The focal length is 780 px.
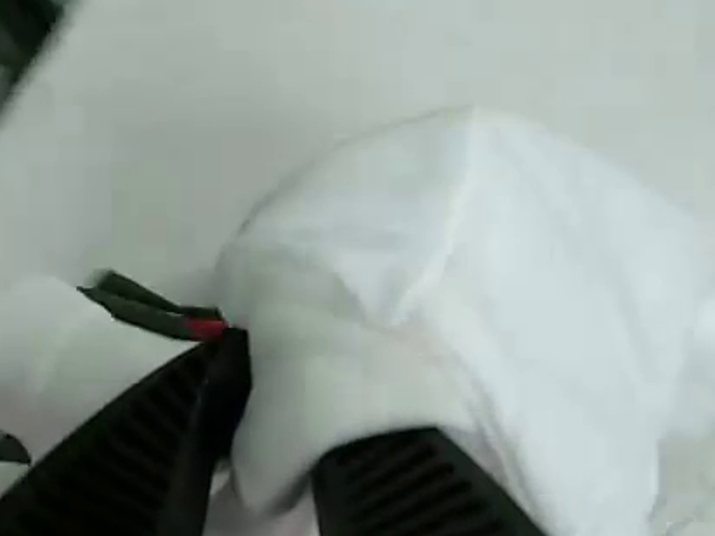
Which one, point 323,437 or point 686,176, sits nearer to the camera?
point 323,437

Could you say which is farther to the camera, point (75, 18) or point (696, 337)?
point (75, 18)

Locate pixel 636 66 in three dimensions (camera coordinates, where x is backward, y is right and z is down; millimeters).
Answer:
(-403, 140, -101)

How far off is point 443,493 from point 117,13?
0.45 m

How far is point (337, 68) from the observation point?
1.414 feet

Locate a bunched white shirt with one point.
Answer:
(479,278)

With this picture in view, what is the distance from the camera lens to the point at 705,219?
37.0 cm

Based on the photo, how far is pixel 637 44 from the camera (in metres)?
0.41

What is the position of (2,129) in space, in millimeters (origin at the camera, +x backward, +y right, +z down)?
(-452, -211, -82)

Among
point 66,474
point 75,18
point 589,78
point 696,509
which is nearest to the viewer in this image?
point 66,474

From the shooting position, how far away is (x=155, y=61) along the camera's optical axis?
454mm

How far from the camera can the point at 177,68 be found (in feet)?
1.47

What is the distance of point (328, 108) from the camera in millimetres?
422

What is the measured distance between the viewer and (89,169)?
43.1 cm

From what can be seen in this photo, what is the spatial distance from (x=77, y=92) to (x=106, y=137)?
0.04m

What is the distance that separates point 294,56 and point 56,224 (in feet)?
0.53

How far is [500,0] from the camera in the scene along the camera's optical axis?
43.1 cm

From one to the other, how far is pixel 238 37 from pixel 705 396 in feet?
1.00
